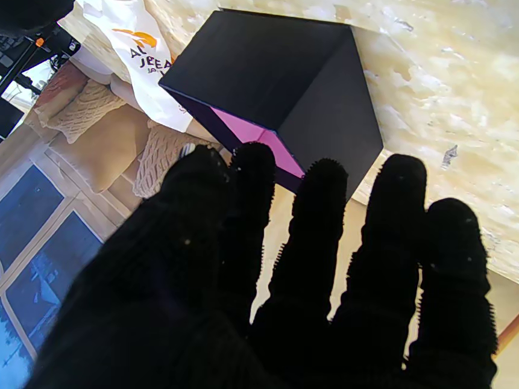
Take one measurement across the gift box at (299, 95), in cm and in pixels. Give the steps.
Real span ≈ 17.4 cm
Endpoints: (201, 27), (380, 150)
Span in the image = √((380 - 201)² + (150 - 27)²) = 217 px
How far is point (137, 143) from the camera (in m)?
0.756
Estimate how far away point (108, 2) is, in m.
0.369
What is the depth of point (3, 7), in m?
0.304
